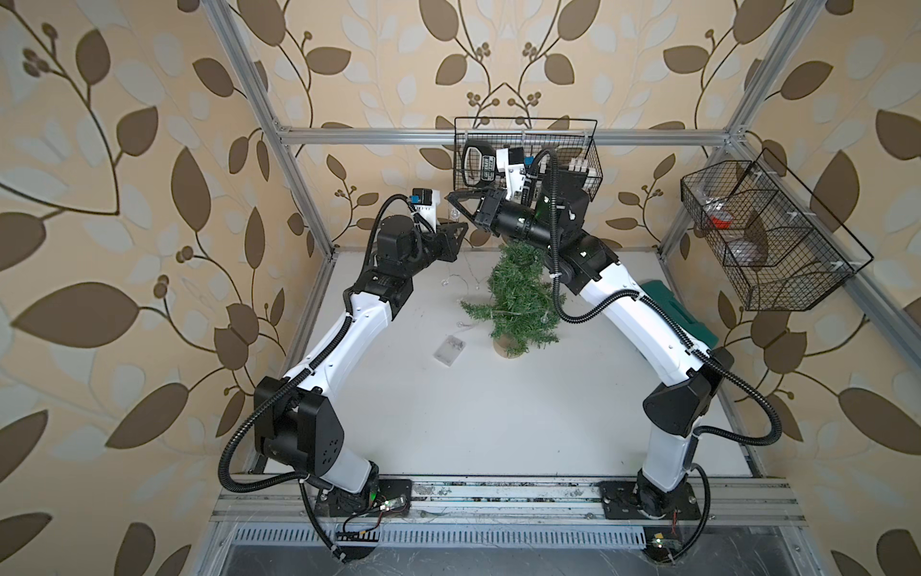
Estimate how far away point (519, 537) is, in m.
0.72
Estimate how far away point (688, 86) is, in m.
0.85
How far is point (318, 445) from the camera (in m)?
0.43
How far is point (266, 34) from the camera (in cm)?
78.1
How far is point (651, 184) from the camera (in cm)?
107.2
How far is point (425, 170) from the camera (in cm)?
102.6
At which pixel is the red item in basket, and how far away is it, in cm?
(721, 224), 83.6 cm
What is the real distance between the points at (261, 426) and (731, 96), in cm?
118.7
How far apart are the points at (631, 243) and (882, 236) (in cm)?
67.1
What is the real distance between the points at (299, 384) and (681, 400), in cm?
48.8
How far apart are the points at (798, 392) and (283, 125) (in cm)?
137.8
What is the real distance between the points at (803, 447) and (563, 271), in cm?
70.6
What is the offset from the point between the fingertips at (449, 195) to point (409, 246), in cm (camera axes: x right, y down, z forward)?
-6.8, 9.0, -1.0
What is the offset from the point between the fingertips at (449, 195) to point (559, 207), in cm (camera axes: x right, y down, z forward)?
16.3, 4.8, -12.7
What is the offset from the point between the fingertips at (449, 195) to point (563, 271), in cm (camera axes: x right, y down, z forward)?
17.6, 13.7, -10.0
